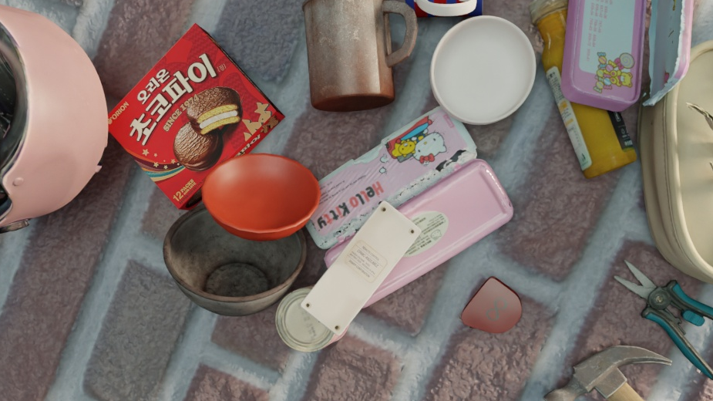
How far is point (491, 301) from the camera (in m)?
0.738
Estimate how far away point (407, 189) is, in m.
0.712
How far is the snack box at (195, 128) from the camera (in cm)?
78.5
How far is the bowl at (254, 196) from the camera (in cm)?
74.2
